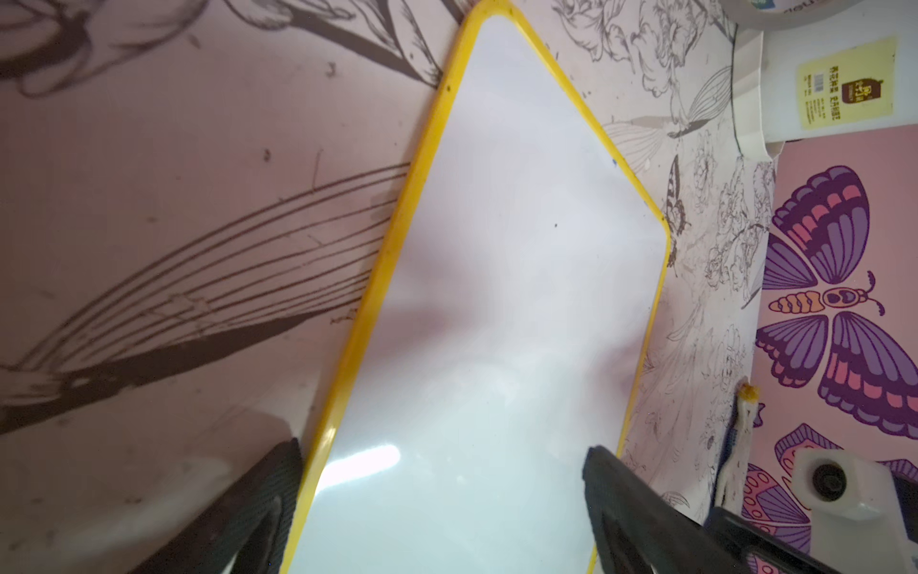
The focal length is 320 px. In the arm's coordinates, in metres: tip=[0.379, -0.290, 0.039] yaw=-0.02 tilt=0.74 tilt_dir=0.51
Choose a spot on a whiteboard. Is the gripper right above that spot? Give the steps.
Whiteboard: at (495, 351)
Spot straight below the gripper: (401, 426)
Error right in the picture: about 0.045 m
Error up in the picture: about 0.016 m
Picture right, in the arm's axes = (cos(yaw), sin(yaw)) = (cos(-0.02), sin(-0.02)) = (1.000, -0.020)
Picture up, in the arm's axes = (-sin(yaw), cos(yaw)) = (0.020, 1.000)
Move = error right * picture right + error up * picture up = 0.045 * (1.000, -0.020) + 0.016 * (0.020, 1.000) = (0.045, 0.015) m
New position = tip + move = (0.379, -0.290) + (0.045, 0.015) = (0.424, -0.275) m
Distance to move = sqrt(0.045^2 + 0.015^2) = 0.047 m
Lined up (within 0.02 m)? 0.047 >= 0.02, so no
